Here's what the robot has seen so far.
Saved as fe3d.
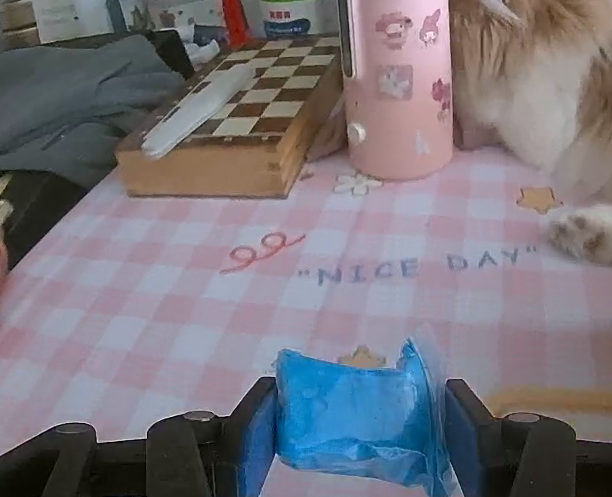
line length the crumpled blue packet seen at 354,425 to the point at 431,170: 0.34 m
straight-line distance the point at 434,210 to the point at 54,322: 0.27 m
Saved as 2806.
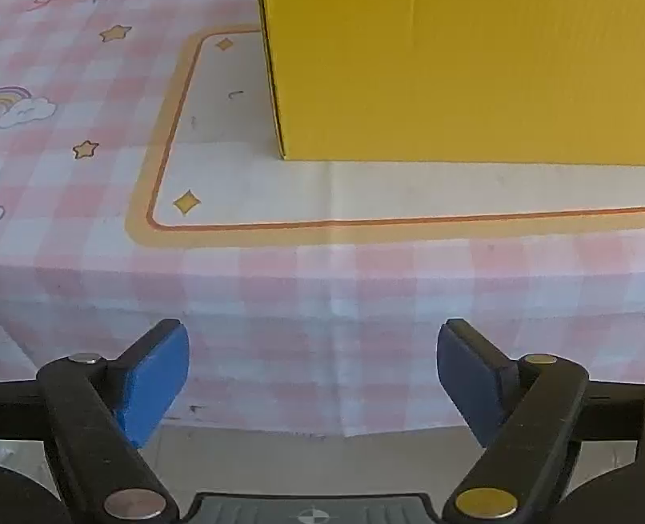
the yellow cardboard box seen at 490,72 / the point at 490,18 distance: 0.03 m
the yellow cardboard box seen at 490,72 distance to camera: 0.25 m
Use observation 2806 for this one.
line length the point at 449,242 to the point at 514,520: 0.22 m
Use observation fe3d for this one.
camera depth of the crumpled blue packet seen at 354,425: 0.12 m
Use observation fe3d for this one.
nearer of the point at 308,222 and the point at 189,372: the point at 189,372
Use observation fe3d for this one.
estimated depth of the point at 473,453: 0.09 m
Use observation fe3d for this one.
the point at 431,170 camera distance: 0.44 m
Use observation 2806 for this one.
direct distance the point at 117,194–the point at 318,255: 0.11 m
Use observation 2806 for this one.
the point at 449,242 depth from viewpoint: 0.27 m
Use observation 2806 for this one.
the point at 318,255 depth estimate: 0.27 m
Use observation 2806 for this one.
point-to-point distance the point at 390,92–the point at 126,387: 0.21 m
